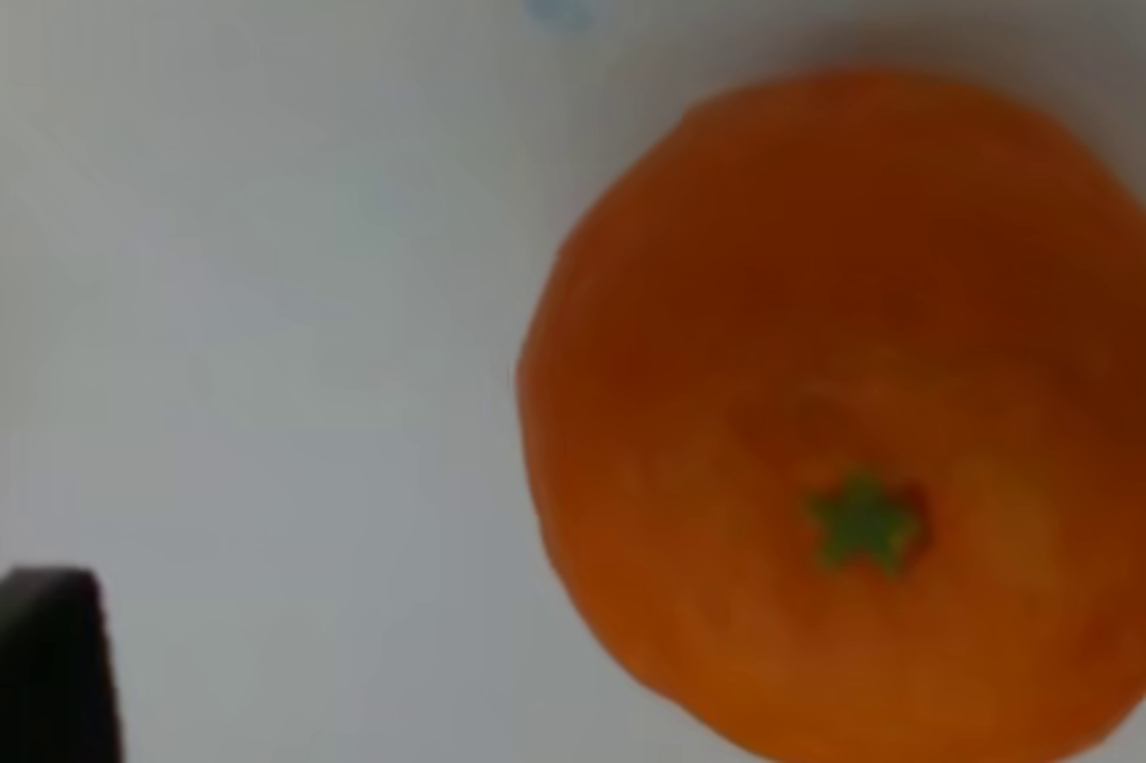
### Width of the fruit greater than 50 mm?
Yes.

